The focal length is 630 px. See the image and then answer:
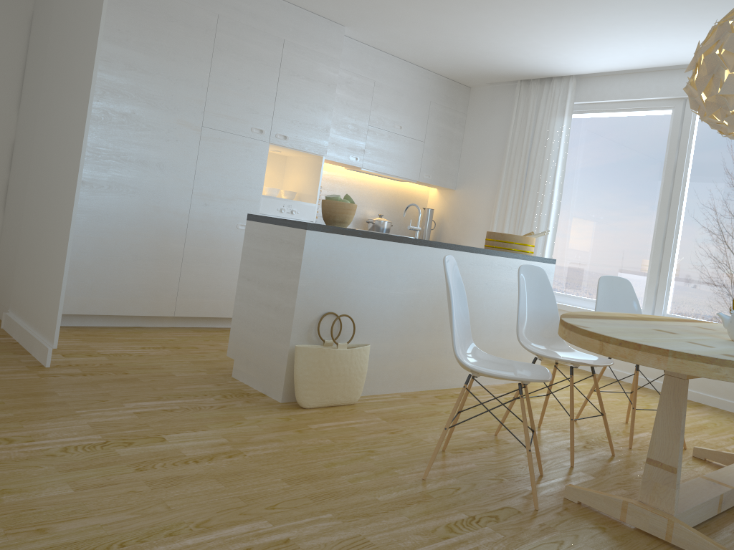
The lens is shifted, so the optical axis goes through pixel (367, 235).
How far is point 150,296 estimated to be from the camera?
15.2ft

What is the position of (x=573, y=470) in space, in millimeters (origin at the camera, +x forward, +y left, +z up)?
(2921, -952, -1084)

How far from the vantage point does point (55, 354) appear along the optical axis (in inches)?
141

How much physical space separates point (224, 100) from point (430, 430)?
2.98 meters

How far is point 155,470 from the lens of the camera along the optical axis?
2250 mm

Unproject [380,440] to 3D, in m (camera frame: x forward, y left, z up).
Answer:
(2.94, -0.06, -0.95)

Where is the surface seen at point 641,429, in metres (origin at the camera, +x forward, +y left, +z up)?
(3.87, -1.68, -1.19)

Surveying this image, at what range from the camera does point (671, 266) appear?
532 cm

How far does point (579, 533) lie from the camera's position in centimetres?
225

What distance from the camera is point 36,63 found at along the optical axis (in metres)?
4.26

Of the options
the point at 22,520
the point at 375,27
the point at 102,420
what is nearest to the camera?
the point at 22,520

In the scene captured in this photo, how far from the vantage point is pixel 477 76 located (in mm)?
6550

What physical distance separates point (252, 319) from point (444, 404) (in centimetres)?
124

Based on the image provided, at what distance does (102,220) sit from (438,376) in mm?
2510

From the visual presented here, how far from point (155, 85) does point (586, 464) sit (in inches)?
144

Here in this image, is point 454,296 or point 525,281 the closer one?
point 454,296

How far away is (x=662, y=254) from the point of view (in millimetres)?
5418

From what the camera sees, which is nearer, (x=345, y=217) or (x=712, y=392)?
(x=345, y=217)

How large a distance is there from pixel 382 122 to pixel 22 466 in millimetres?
4711

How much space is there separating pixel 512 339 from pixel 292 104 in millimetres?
2591

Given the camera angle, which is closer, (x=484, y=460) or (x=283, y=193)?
(x=484, y=460)

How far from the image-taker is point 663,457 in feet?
7.66

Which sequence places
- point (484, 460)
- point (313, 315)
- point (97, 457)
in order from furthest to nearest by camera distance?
1. point (313, 315)
2. point (484, 460)
3. point (97, 457)
